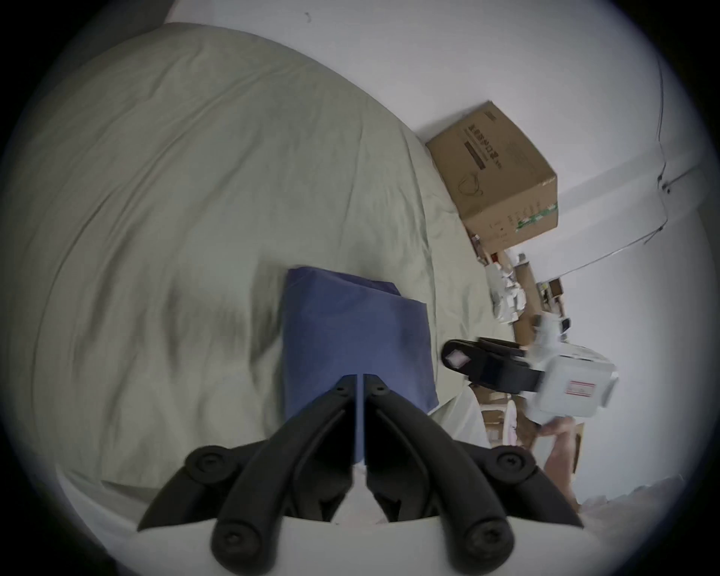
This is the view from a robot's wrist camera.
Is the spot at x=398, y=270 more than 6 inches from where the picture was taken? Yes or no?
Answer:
Yes
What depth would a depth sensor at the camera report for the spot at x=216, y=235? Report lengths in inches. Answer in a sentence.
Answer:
Its depth is about 6.3 inches.
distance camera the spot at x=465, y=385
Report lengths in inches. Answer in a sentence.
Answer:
The spot at x=465, y=385 sits about 16.0 inches away.
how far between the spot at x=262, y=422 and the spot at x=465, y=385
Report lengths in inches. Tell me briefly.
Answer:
About 16.8 inches apart.
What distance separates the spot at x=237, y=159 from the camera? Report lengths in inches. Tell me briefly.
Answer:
Roughly 7.6 inches from the viewpoint.
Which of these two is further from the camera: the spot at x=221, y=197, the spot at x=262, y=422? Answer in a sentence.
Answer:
The spot at x=221, y=197 sits farther back.
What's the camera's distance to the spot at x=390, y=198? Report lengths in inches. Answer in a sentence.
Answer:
Its depth is about 16.1 inches.
